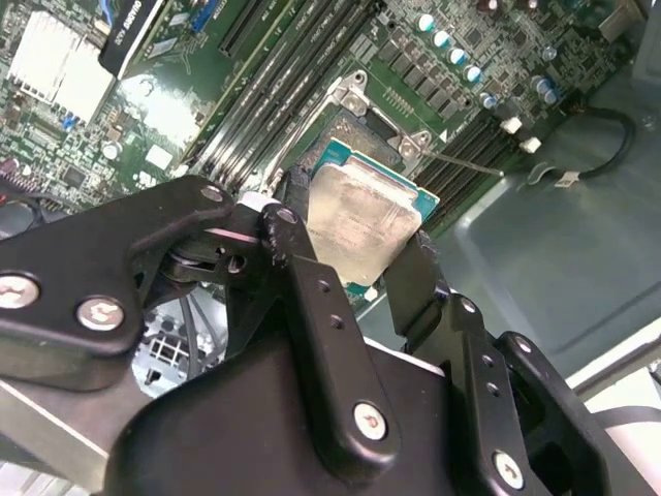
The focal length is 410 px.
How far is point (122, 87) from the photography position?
9.21 inches

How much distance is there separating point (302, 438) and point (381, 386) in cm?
1.6

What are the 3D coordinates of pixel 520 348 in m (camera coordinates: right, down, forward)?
(0.051, 0.027, 0.109)

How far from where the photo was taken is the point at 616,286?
179 mm

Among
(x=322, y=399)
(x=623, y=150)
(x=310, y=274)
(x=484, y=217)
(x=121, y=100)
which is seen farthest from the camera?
(x=484, y=217)

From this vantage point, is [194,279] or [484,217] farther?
[484,217]

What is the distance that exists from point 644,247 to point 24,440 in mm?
221

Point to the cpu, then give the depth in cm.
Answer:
(362, 217), 14.5 cm

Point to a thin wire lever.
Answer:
(479, 167)

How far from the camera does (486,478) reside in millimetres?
63

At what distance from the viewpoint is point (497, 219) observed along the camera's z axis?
0.886 ft

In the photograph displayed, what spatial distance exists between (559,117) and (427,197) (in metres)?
0.173

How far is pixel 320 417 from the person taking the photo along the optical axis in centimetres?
6.2

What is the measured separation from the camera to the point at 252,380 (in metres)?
0.066

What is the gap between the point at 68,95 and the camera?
22.7 centimetres

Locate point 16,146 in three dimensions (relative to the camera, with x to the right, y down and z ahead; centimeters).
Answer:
(-19.1, -6.1, 24.8)

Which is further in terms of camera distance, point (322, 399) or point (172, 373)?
point (172, 373)

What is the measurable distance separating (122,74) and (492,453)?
18.6 centimetres

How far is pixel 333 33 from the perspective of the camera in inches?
8.81
